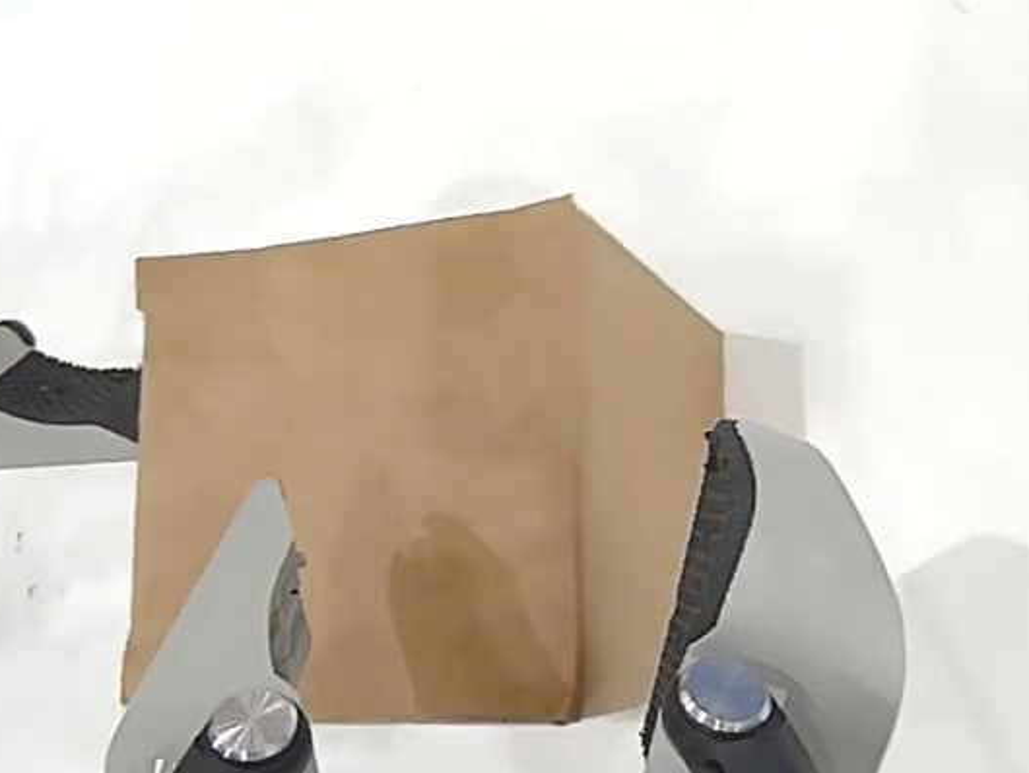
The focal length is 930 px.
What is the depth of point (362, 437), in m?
0.143
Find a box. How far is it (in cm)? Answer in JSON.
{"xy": [478, 414], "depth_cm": 13.6}
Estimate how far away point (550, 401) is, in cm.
13.3
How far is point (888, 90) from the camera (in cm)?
19.7
